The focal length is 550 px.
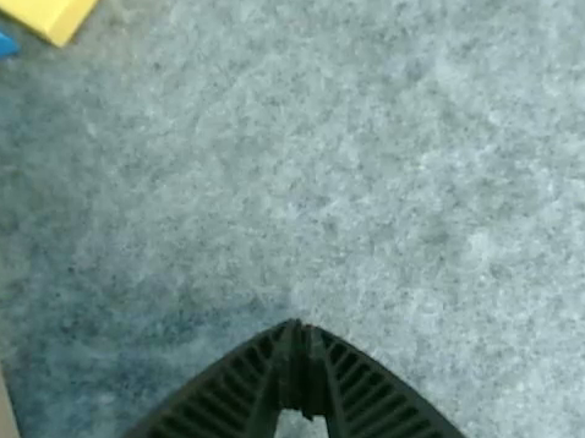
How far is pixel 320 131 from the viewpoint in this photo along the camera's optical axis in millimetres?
143

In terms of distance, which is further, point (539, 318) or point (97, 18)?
point (97, 18)

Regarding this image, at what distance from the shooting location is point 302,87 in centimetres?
14.6

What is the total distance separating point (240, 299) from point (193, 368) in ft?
0.067

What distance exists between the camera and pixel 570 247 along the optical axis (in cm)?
13.1

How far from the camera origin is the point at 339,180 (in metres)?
0.141

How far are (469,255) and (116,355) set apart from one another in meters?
0.091

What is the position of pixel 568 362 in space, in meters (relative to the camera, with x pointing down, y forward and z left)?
(0.034, 0.127, -0.066)

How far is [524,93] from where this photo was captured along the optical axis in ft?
0.454

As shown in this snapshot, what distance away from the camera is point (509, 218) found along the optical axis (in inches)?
5.28

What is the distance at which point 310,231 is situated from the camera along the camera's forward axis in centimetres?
14.0

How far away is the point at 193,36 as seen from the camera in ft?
0.497

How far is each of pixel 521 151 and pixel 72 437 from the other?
132 mm

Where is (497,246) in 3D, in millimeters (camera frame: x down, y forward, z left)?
(7, 133, -51)

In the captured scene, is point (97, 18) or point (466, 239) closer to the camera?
point (466, 239)

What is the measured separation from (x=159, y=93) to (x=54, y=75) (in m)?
0.029

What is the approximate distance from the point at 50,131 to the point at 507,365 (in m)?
0.131

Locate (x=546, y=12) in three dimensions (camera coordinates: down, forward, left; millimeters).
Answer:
(-54, 141, -66)

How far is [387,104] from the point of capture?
14.2cm
